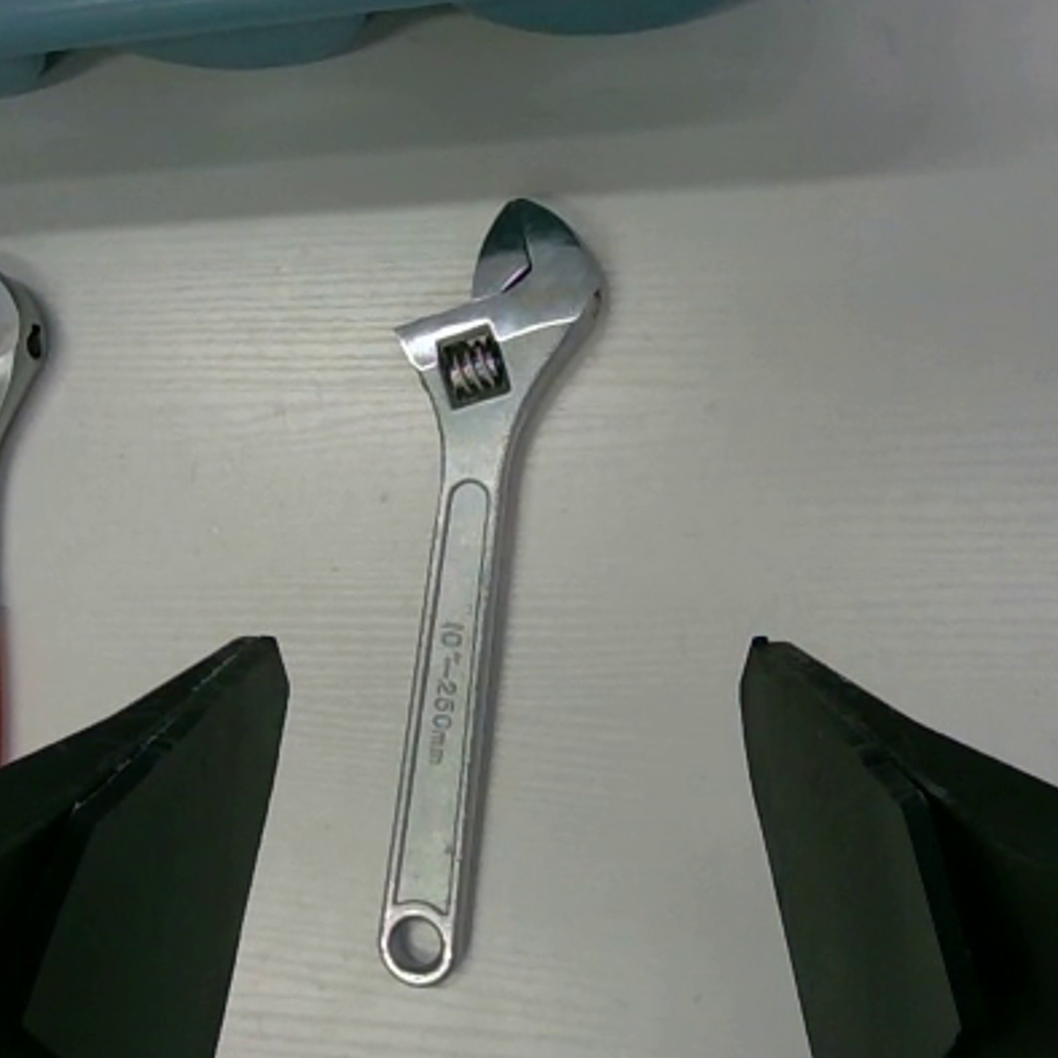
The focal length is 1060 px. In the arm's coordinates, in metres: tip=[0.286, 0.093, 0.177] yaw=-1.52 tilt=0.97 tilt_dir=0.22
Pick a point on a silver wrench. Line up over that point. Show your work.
Silver wrench: pixel (471, 546)
Going straight down, the gripper lands at: (657, 638)
Offset right in the image: about -0.057 m
Offset up in the image: about 0.029 m
Image right, in the arm's axes = (cos(yaw), sin(yaw)) = (cos(-1.52), sin(-1.52)) = (0.051, -0.999)
Image up, in the arm's axes = (-sin(yaw), cos(yaw)) = (0.999, 0.051)
Move = offset right * image right + offset up * image up = -0.057 * (0.051, -0.999) + 0.029 * (0.999, 0.051) = (0.026, 0.058) m
New position = tip + move = (0.286, 0.093) + (0.026, 0.058) = (0.312, 0.151) m
Distance to move = sqrt(0.026^2 + 0.058^2) = 0.064 m
Lined up already (within 0.02 m)? 0.064 >= 0.02, so no
